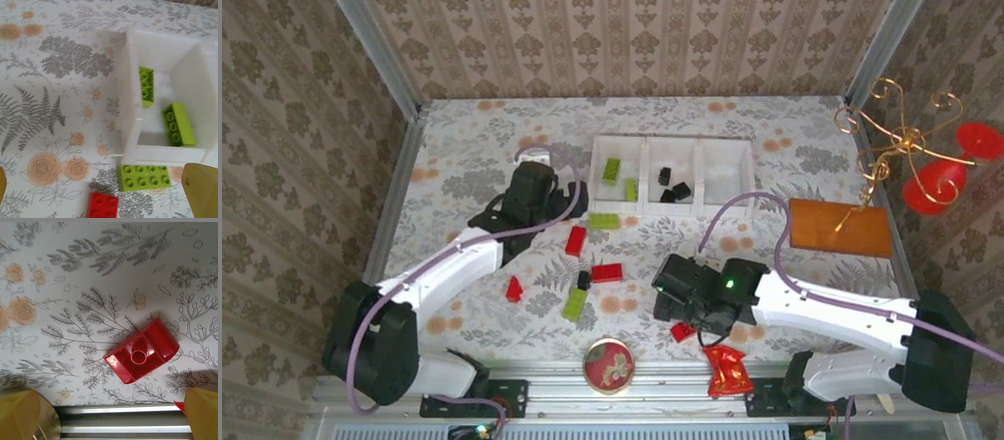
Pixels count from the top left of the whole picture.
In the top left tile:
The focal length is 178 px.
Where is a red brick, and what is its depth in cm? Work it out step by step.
Location: (103, 205)
Edges: (89, 204), (117, 207)
Apparent size = sqrt((117 - 89)**2 + (207 - 204)**2) = 28 px
Real size ~ 3.3 cm
Distance = focal length * real size / apparent size = 178 * 3.3 / 28 = 21.0 cm
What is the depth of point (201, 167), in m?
0.08
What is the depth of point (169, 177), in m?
0.24
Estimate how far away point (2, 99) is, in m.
0.25
